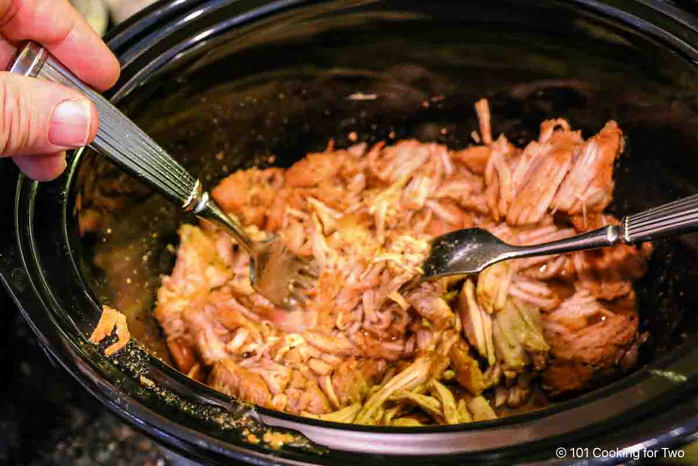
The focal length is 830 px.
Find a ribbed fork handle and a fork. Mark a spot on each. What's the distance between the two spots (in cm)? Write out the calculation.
Ribbed fork handle: pixel (118, 133), depth ≈ 30.4 cm
Fork: pixel (177, 184), depth ≈ 32.2 cm
Difference in the image plane ≈ 2.5 cm
Depth difference = 32.2 - 30.4 = 1.8 cm
Straight-line distance = √(difference in the image plane² + depth difference²) = √(2.5² + 1.8²) = 3.1 cm
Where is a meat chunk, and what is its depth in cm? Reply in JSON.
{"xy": [541, 175], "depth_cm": 37.3}
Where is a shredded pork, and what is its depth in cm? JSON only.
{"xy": [385, 253], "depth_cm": 37.2}
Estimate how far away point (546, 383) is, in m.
0.344
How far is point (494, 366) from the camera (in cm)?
34.1
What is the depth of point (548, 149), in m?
0.381
